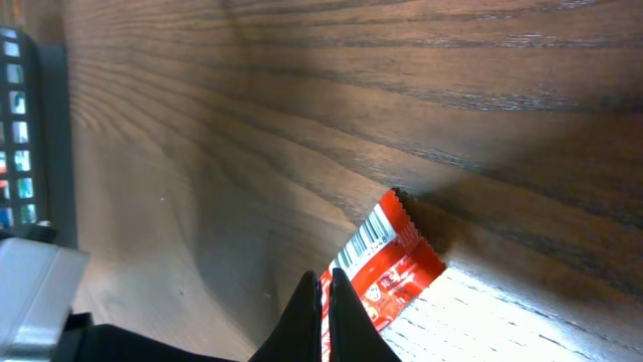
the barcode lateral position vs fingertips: right: 2 cm
